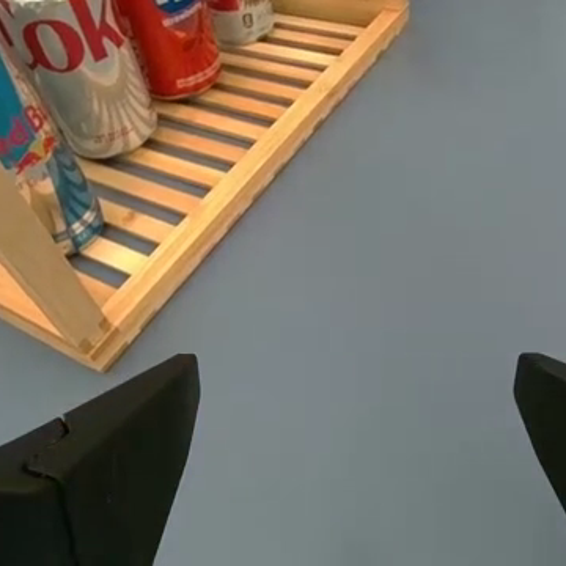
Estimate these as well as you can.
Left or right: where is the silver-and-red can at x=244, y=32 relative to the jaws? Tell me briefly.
Left.
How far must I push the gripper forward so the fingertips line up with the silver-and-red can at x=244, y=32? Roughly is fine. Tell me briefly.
Roughly 37 cm ahead of the tips.
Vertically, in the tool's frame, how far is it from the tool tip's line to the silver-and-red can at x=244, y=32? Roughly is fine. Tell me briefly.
Roughly 11 cm up.
